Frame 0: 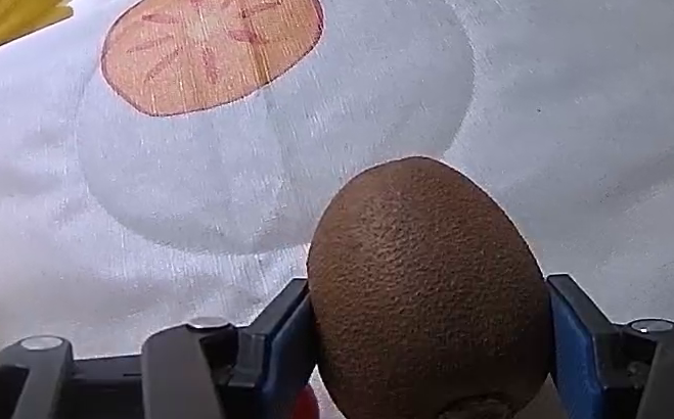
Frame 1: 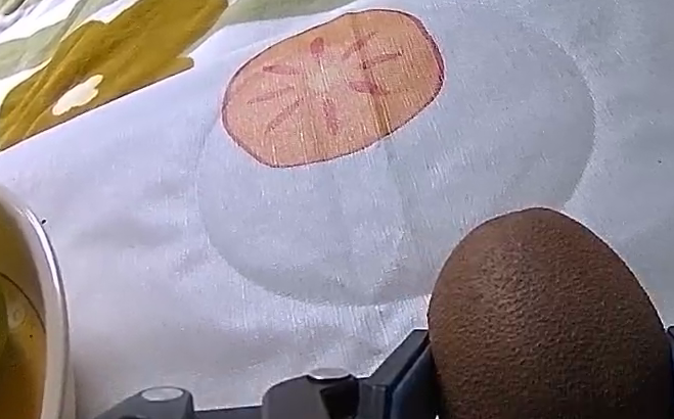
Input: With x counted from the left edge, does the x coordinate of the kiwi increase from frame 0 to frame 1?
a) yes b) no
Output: a
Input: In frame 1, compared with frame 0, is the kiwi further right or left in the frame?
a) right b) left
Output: a
